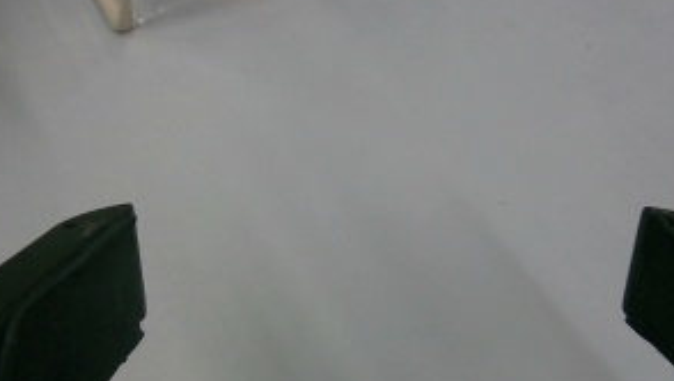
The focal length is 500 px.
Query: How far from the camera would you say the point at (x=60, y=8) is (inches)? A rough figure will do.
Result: Approximately 11 in.
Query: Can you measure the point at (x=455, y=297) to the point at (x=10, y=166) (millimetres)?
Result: Best guess: 205 mm.
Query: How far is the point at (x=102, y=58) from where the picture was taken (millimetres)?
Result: Estimated at 263 mm.
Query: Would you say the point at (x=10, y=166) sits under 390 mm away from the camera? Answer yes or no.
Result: Yes.
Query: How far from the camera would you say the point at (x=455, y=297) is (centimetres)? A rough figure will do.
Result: 21 cm, roughly.
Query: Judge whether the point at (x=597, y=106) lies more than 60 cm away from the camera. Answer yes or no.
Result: No.
